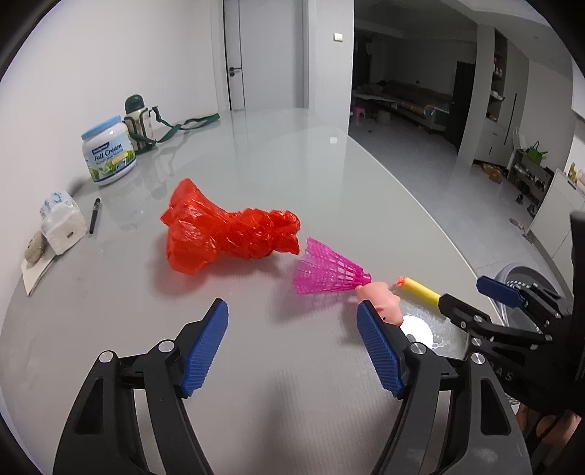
Which is closest to the camera between the spot at (144, 350) and the spot at (431, 244)?
Answer:
the spot at (144, 350)
Camera-to-spot at (108, 328) range?
Answer:
about 170 mm
distance from camera to the spot at (215, 79)?
Answer:
about 1568 mm
